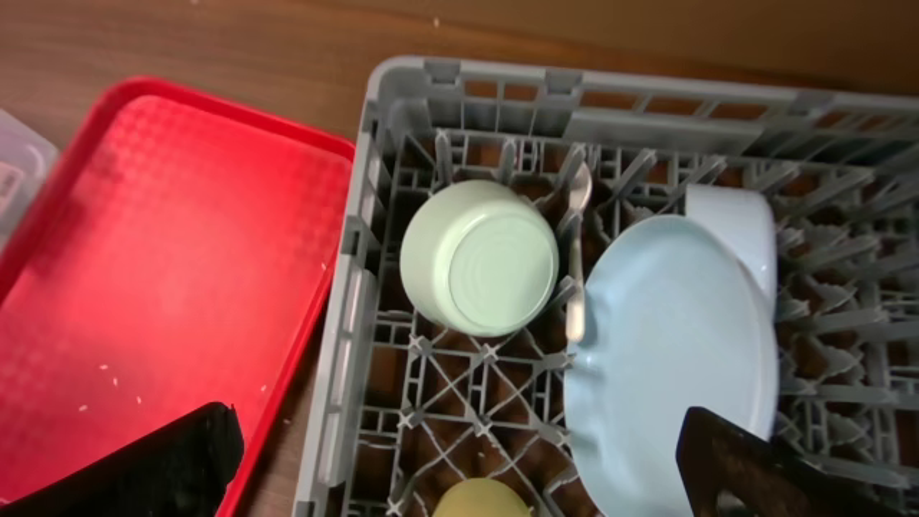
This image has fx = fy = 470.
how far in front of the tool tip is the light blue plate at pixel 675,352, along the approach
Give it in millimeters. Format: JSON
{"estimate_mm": 169}
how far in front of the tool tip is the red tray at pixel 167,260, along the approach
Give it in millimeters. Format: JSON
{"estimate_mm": 318}
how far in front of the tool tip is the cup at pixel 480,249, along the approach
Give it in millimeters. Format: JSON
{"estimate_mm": 215}
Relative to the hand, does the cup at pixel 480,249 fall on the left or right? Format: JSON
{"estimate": "right"}
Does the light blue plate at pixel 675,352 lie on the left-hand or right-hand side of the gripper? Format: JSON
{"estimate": "right"}
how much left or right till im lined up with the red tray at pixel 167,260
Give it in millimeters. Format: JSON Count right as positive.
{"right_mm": -271}
